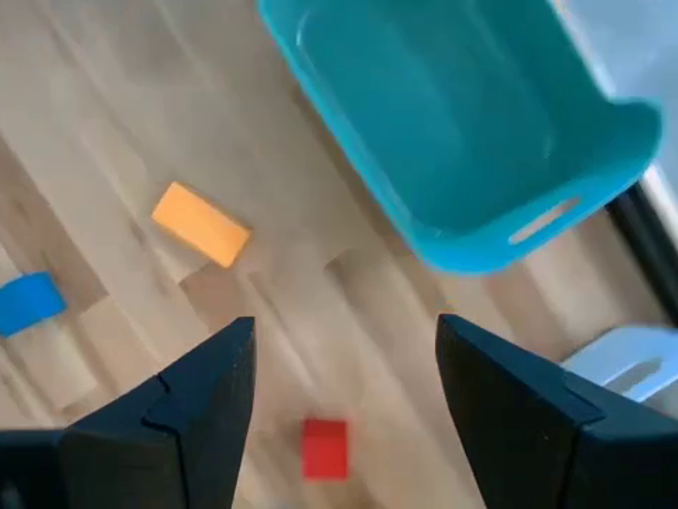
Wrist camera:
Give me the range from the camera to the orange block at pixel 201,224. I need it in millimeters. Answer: Estimated at 295 mm.
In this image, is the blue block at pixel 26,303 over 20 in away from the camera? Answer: No
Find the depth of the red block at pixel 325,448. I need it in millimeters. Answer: Its depth is about 301 mm.
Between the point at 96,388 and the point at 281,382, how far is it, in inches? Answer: It comes to 5.2 in.
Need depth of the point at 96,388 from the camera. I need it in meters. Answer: Looks like 0.314 m.
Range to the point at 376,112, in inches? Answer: Maybe 12.2 in.
